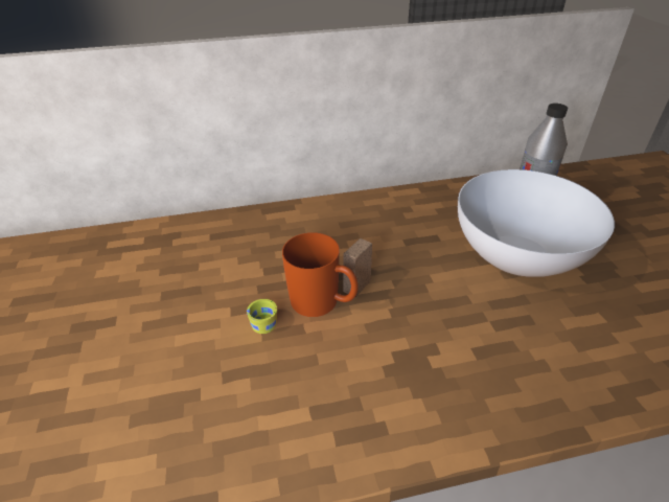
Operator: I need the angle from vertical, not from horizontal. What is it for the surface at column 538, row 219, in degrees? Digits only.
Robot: 43
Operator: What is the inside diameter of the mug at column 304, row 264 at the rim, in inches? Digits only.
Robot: 3.0
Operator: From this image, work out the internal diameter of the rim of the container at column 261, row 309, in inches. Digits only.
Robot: 1.4
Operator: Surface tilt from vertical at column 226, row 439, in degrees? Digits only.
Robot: 90
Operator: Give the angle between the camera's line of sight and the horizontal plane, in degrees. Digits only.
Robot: 40
